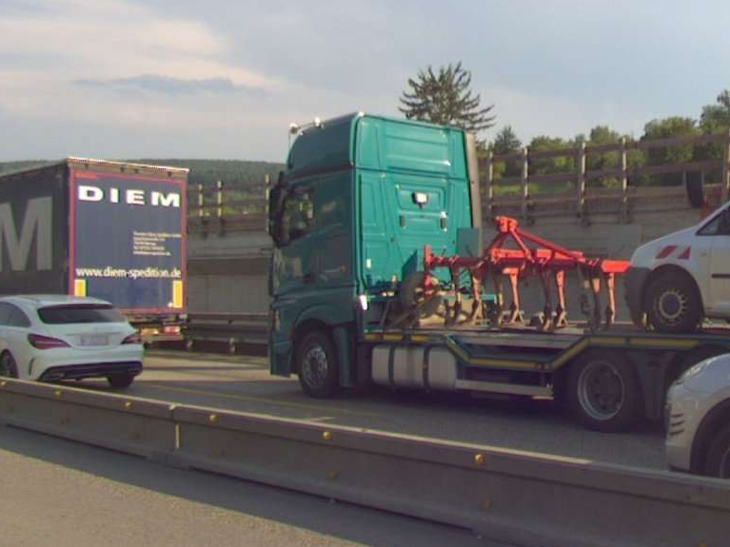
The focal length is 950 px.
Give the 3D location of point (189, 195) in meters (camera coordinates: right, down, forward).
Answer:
(-3.69, -1.64, 21.51)

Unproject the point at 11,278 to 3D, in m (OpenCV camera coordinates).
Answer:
(-7.50, 0.10, 22.21)

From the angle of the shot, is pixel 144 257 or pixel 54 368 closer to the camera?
pixel 54 368

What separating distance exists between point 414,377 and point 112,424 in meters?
3.77

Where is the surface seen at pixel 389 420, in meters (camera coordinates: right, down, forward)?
(0.31, 1.63, 10.96)

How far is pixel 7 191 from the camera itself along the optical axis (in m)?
22.6

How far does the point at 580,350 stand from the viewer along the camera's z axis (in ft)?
31.6

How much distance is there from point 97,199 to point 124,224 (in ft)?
2.37

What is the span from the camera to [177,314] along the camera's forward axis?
21.4 m

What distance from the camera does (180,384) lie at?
645 inches

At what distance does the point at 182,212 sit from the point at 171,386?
20.5ft

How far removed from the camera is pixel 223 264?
103ft

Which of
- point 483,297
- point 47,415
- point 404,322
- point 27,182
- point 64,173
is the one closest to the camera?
point 47,415

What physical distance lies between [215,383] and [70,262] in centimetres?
491

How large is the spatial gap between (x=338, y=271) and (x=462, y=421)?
3.15 m

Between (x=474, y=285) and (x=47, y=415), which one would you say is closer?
(x=47, y=415)

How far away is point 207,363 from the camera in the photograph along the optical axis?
2119cm

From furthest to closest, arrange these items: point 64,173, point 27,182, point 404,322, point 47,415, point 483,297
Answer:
point 27,182, point 64,173, point 483,297, point 404,322, point 47,415

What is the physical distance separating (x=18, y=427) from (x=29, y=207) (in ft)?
37.4

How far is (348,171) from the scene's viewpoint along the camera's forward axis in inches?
500

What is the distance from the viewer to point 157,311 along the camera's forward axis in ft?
68.7

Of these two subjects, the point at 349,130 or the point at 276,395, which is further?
the point at 276,395

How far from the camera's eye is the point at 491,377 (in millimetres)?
10714
